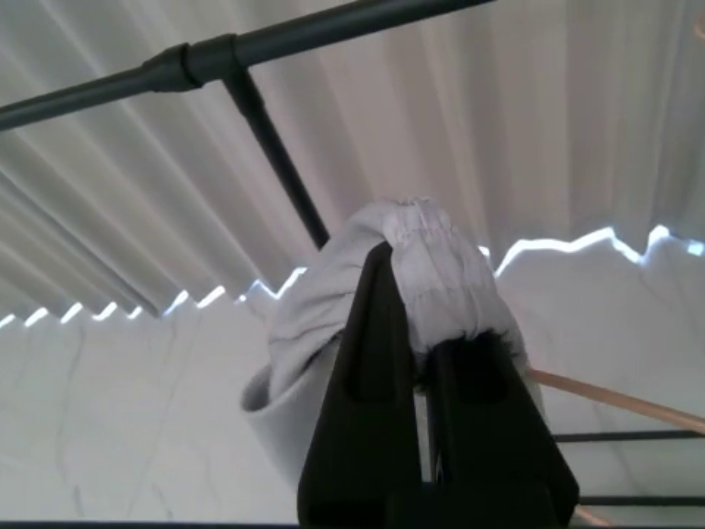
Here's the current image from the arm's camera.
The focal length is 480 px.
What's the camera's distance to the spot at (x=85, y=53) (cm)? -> 111.7 cm
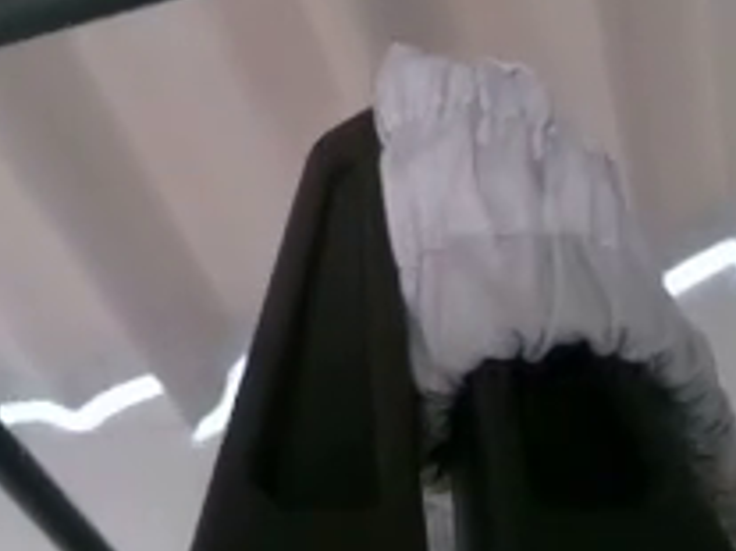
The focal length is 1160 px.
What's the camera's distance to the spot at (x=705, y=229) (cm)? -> 151.7 cm
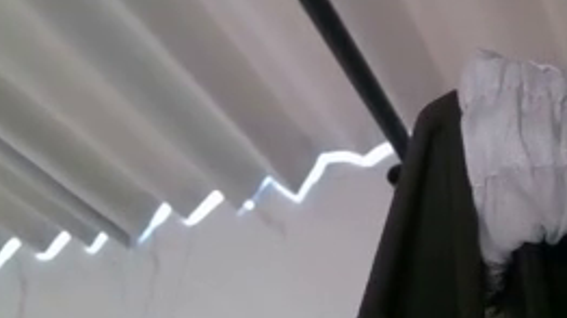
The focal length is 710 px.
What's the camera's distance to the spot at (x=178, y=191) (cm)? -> 193.4 cm
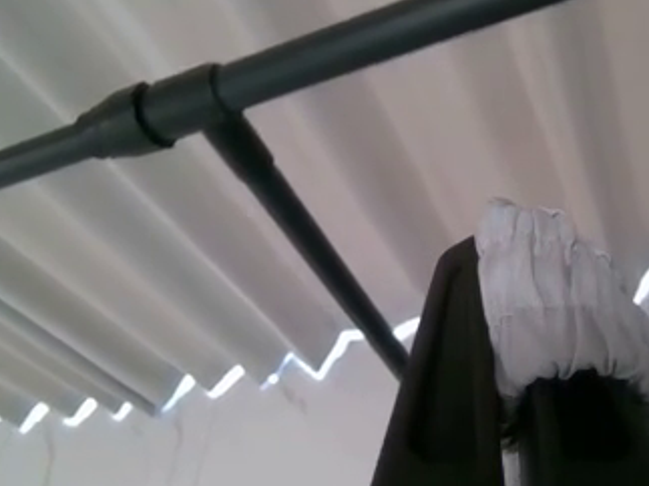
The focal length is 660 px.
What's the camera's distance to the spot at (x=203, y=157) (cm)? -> 135.1 cm
